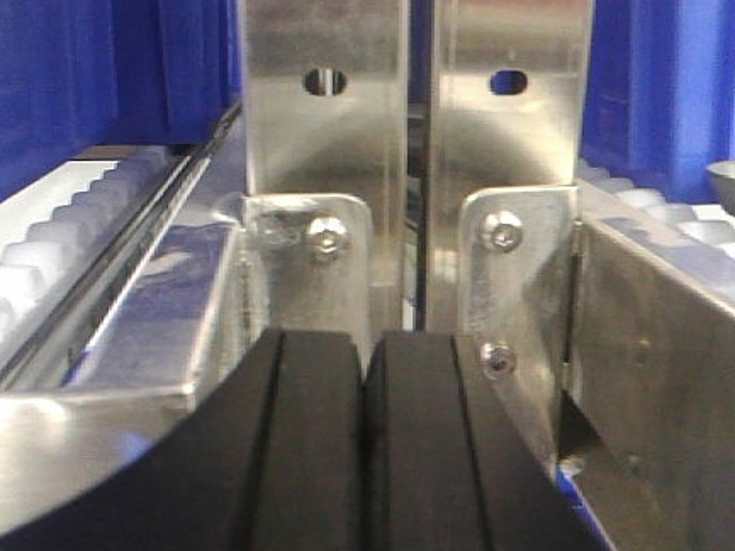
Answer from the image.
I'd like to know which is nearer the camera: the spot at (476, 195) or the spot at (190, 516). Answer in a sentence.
The spot at (190, 516) is nearer the lens.
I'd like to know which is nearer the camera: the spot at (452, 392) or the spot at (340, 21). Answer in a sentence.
The spot at (452, 392) is nearer the lens.
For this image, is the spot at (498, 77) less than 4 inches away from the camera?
No.
